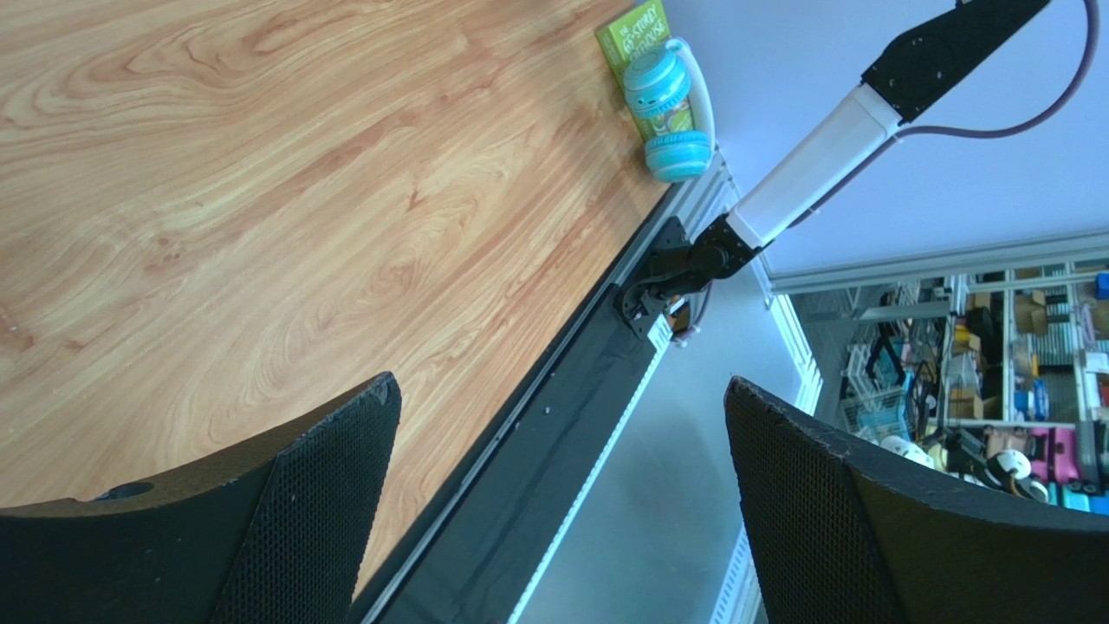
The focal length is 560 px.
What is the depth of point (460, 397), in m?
0.515
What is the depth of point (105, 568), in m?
0.054
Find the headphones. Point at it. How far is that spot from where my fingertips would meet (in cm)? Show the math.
Where the fingertips would meet: pixel (559, 389), depth ≈ 14.9 cm
Headphones: pixel (664, 79), depth ≈ 66.0 cm
Ahead = object depth - fingertip depth = 66.0 - 14.9 = 51.1 cm
Right of the fingertips ≈ 12.1 cm
Down from the fingertips ≈ -29.9 cm
Straight-line distance = sqrt(ahead^2 + right^2 + down^2) = sqrt(51.1^2 + 12.1^2 + (-29.9)^2) = 60.4 cm
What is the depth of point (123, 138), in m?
0.346
